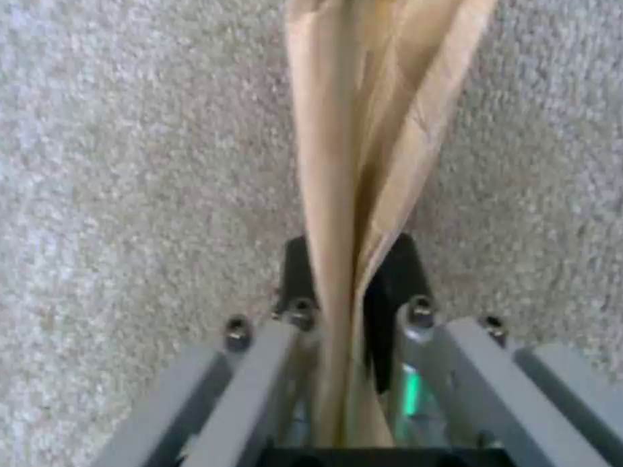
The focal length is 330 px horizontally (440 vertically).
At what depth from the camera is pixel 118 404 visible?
148 mm

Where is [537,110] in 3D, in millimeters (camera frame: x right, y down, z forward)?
(88, -36, 129)

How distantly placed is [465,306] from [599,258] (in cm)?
5.1

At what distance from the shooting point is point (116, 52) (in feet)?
0.48

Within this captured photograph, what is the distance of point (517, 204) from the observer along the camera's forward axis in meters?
0.13

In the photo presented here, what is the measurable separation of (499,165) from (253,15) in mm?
111

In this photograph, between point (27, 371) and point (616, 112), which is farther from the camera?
point (27, 371)

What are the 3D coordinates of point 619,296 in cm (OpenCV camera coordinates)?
(11.9, 1.8, 12.8)

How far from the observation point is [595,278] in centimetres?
12.8

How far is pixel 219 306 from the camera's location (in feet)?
0.47

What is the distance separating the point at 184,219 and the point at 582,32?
169 millimetres

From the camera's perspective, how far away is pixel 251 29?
0.460ft

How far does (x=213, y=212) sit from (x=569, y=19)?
0.15 meters

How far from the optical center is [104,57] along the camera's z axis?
148 mm

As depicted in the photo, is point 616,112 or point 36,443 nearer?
point 616,112

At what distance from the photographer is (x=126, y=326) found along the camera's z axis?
0.15 metres

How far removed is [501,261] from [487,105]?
0.05 meters

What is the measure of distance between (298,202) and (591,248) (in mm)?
115

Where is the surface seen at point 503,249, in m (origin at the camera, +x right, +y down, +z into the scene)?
(0.076, 0.005, 0.131)

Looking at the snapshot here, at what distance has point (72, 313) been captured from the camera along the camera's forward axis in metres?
0.15
